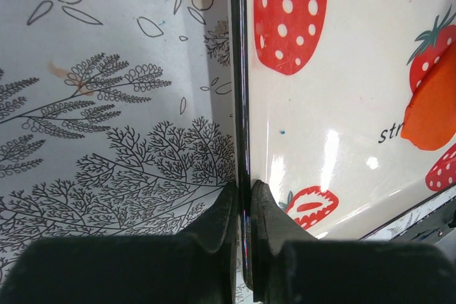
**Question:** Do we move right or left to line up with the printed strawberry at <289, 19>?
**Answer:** right

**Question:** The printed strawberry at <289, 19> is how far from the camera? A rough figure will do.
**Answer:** About 5 inches from the camera.

